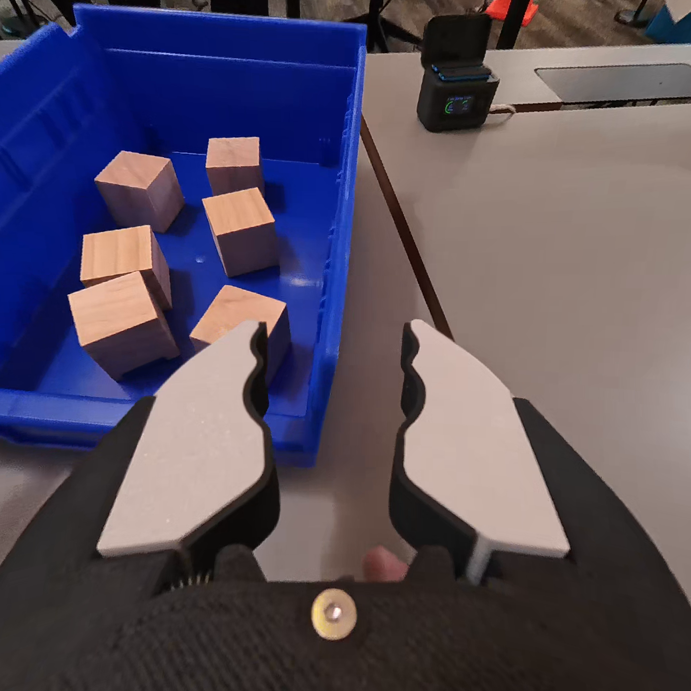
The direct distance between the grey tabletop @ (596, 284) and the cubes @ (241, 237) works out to 0.28 metres.
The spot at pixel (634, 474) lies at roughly 0.23 metres from the camera.
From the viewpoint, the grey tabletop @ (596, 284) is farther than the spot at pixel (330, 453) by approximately 0.11 metres.
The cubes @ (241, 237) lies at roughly 0.25 metres from the camera.
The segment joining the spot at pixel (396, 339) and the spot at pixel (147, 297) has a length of 0.16 metres.
